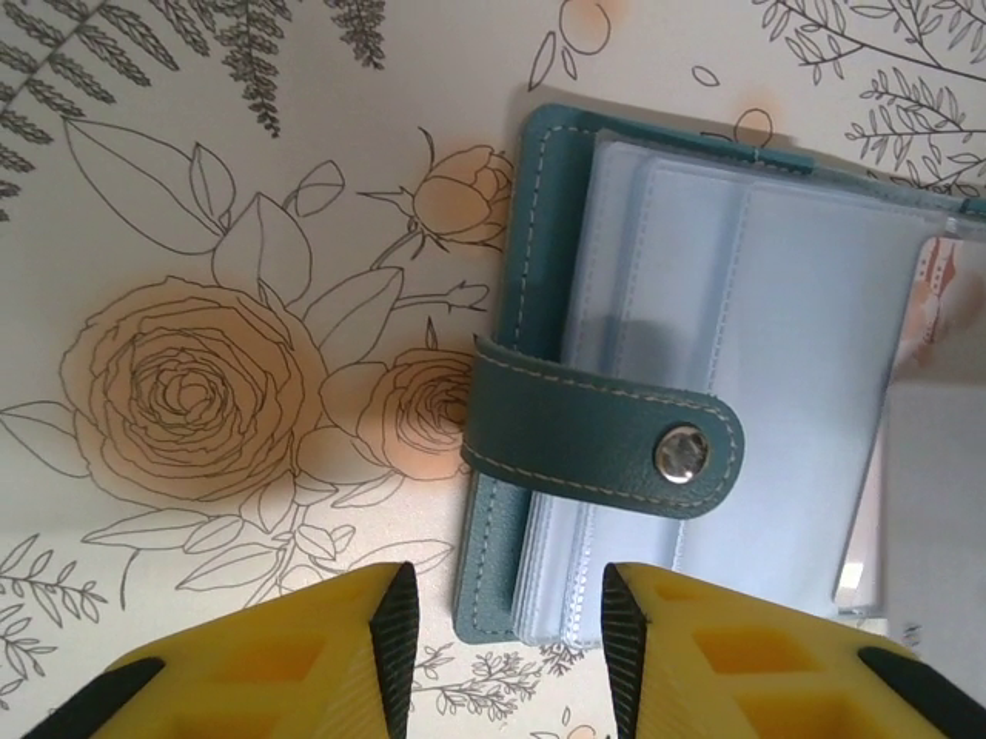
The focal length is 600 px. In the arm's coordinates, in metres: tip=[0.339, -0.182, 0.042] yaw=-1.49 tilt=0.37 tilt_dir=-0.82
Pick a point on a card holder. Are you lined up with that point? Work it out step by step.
Card holder: at (529, 424)
Going straight down, the gripper lands at: (470, 518)
Error right in the picture ≈ 0.006 m
Error up in the picture ≈ 0.024 m
Picture right, in the arm's axes = (cos(yaw), sin(yaw)) = (cos(-1.49), sin(-1.49)) = (0.081, -0.997)
Picture up, in the arm's axes = (-sin(yaw), cos(yaw)) = (0.997, 0.081)
Move = error right × picture right + error up × picture up = 0.006 × (0.081, -0.997) + 0.024 × (0.997, 0.081) = (0.024, -0.004) m
Target = tip + move = (0.339, -0.182) + (0.024, -0.004) = (0.363, -0.186) m
Distance to move = √(0.024² + (-0.004)²) = 0.024 m
Lined up (within 0.02 m)? 0.024 ≥ 0.02, so no
